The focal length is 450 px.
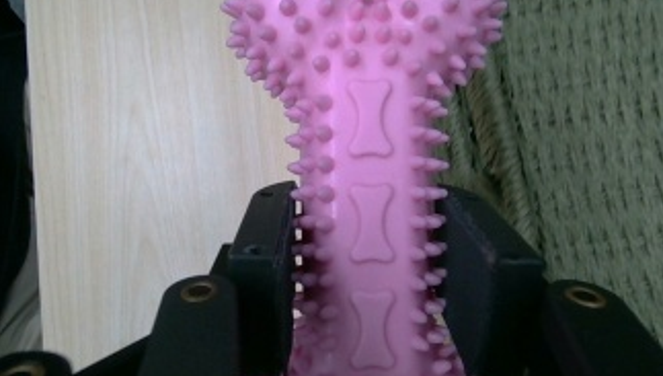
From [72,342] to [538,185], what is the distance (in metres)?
0.29

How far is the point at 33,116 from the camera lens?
28.6cm

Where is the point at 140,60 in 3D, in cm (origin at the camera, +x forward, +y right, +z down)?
(28.9, -12.6, -8.4)

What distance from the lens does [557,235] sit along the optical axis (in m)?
0.26

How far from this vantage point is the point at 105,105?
285 mm

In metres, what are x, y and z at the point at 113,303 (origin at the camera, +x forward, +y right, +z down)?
(0.267, -0.132, 0.070)

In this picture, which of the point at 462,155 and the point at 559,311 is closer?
the point at 559,311

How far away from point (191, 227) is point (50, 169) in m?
0.10

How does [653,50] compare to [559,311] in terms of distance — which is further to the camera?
[653,50]

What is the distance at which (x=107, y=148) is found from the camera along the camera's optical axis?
28.1cm

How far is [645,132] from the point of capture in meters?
0.27

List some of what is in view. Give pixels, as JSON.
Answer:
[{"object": "bone", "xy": [368, 173]}]

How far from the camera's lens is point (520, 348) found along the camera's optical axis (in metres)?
0.07

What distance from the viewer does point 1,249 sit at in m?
0.34

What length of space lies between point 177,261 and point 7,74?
25.4 centimetres

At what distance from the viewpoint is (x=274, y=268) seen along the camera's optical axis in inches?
2.76

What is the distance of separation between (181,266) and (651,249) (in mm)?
273

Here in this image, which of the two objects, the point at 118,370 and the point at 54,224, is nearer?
the point at 118,370
